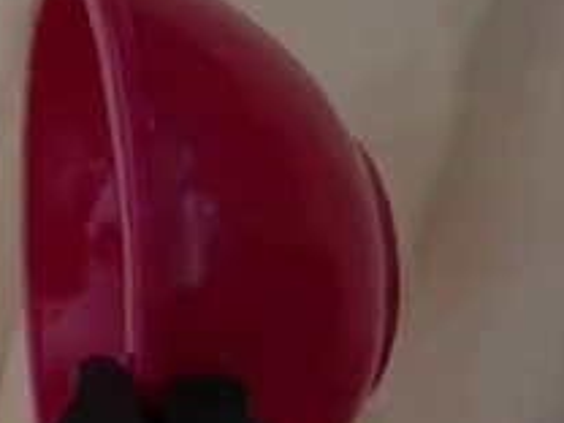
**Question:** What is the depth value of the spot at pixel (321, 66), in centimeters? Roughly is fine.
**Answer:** Approx. 34cm

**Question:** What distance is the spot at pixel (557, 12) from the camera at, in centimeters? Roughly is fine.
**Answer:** Approx. 33cm

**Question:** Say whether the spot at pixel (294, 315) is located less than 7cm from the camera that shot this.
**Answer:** No

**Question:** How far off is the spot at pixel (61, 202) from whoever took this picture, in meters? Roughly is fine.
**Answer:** Approx. 0.17m

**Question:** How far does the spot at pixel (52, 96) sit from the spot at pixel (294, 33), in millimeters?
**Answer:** Approx. 180mm

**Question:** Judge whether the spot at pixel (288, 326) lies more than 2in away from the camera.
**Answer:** Yes

